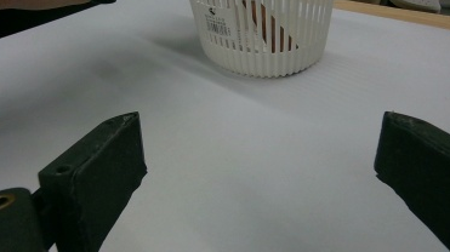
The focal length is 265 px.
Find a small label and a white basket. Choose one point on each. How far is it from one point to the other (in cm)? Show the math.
Small label: pixel (218, 21), depth ≈ 24.5 cm
White basket: pixel (265, 28), depth ≈ 24.1 cm
Gap in the image plane ≈ 4.3 cm
Depth gap = 24.5 - 24.1 = 0.4 cm
Total distance = √(gap in the image plane² + depth gap²) = √(4.3² + 0.4²) = 4.3 cm
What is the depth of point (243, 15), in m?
0.23
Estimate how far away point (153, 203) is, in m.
0.18
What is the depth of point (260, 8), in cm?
22.2
